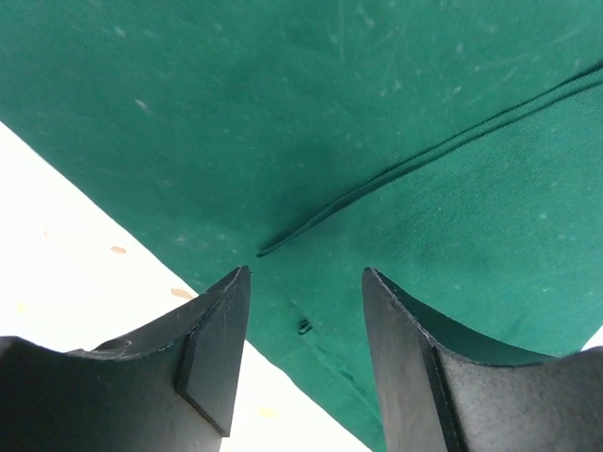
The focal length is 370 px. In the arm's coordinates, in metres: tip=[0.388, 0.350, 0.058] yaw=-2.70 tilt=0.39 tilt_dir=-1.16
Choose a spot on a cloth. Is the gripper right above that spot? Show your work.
Cloth: pixel (308, 141)
Where the gripper would land: (305, 232)
Offset right in the picture ≈ 0.002 m
Offset up in the picture ≈ 0.047 m
Picture right, in the arm's axes = (cos(yaw), sin(yaw)) = (cos(-2.70), sin(-2.70)) = (-0.904, -0.427)
Picture up, in the arm's axes = (-sin(yaw), cos(yaw)) = (0.427, -0.904)
Move = offset right · picture right + offset up · picture up = 0.002 · (-0.904, -0.427) + 0.047 · (0.427, -0.904) = (0.018, -0.043) m
New position = tip + move = (0.388, 0.350) + (0.018, -0.043) = (0.406, 0.307) m
Length of the move = √(0.018² + (-0.043)²) = 0.047 m
Lined up (within 0.02 m)? 0.047 ≥ 0.02, so no
